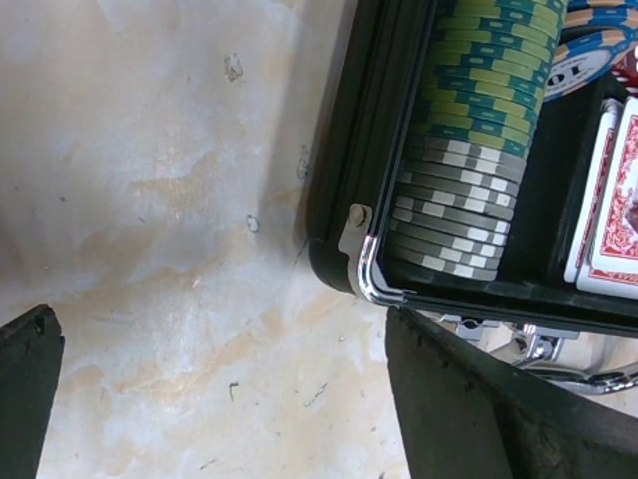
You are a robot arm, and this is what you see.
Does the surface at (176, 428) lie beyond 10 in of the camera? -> No
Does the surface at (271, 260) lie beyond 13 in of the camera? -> No
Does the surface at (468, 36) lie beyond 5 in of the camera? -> Yes
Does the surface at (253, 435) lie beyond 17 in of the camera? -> No
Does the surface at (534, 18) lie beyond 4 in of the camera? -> Yes
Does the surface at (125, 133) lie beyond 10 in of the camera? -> No
